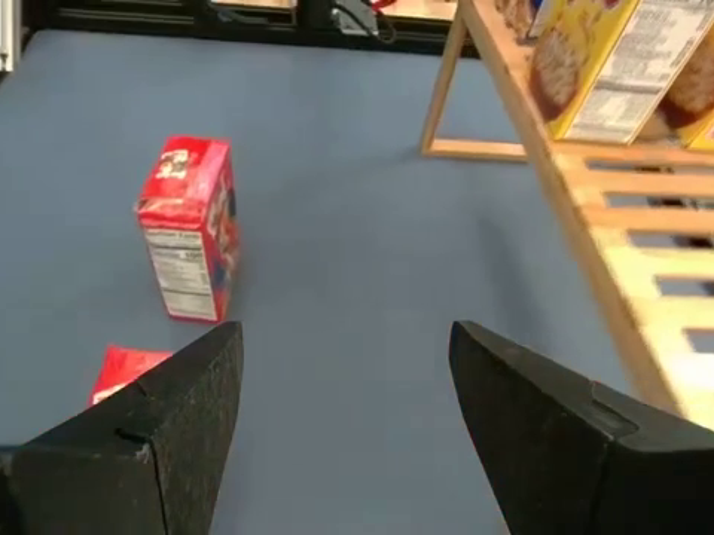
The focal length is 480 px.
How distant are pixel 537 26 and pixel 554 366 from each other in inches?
12.91

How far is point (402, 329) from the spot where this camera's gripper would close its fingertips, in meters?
0.283

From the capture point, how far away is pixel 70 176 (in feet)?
1.451

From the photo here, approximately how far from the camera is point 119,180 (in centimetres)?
44.8

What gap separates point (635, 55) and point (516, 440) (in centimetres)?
22.7

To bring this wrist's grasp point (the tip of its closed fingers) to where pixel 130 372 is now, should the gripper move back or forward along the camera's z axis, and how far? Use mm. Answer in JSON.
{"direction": "forward", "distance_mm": 92}

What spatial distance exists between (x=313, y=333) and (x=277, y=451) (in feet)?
0.310

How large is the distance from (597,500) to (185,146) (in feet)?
0.971

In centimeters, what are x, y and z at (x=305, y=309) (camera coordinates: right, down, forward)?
(-4.2, 3.4, 38.8)

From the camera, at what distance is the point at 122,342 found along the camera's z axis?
34.2 cm

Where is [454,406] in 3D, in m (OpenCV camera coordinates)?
(0.068, 0.099, 0.352)

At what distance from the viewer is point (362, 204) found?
0.478 meters

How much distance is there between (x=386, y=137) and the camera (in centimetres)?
55.2

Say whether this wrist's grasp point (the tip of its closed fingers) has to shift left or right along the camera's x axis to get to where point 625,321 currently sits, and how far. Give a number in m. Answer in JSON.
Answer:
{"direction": "right", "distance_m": 0.110}

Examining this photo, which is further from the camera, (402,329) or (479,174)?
(479,174)

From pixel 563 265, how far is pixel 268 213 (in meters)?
0.274

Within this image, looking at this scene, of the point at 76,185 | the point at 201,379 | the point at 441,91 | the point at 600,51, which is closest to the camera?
the point at 201,379

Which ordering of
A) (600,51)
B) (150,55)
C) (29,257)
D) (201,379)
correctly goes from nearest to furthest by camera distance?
1. (201,379)
2. (600,51)
3. (29,257)
4. (150,55)

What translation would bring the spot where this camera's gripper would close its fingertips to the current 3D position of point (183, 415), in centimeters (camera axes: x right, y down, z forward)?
(-2.4, 0.2, -4.4)

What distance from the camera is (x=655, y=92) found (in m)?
0.255

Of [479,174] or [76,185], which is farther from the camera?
[479,174]

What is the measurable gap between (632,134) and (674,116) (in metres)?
0.050

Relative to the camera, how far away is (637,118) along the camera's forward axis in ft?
0.875

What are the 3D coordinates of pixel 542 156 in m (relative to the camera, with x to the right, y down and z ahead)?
(0.101, -0.061, 0.278)

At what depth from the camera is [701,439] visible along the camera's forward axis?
0.212 feet

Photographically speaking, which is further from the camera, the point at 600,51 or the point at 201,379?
the point at 600,51

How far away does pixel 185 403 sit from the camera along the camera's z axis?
0.217 ft
